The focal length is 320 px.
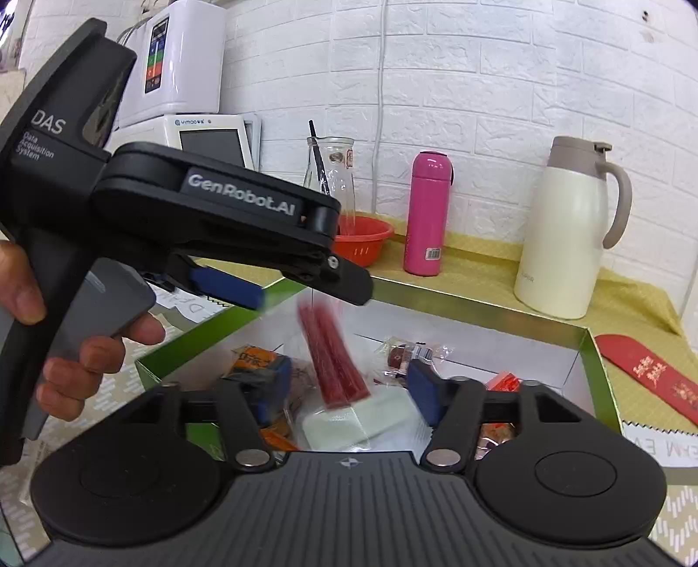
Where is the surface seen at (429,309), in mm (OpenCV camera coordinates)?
(72, 23, 289)

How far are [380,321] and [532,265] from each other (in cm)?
27.0

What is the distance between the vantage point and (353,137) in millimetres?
593

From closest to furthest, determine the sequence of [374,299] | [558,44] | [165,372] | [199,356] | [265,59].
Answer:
[165,372] → [199,356] → [374,299] → [558,44] → [265,59]

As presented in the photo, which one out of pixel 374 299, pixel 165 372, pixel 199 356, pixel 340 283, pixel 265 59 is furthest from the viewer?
pixel 265 59

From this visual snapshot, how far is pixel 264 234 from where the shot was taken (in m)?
0.094

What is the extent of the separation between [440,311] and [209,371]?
201 mm

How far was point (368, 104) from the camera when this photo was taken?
557mm

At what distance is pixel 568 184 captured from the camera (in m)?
0.357

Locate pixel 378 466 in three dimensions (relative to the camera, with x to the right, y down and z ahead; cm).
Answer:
(0.5, 3.4, 5.4)

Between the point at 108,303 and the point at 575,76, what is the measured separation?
64.8cm

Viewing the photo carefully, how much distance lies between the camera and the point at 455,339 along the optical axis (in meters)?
0.286

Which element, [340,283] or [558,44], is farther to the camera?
[558,44]

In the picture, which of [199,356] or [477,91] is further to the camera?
[477,91]

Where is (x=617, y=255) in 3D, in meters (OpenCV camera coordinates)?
(0.466, -0.050, 0.427)

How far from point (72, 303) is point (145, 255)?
3.7 centimetres

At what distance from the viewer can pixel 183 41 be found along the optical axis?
1.532ft

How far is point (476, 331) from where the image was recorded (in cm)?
27.4

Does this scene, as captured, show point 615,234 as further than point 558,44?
No

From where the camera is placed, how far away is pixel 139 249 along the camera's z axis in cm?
10.2

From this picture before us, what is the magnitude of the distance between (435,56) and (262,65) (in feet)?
1.331

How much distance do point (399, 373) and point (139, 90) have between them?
0.797 metres

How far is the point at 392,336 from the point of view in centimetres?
31.6
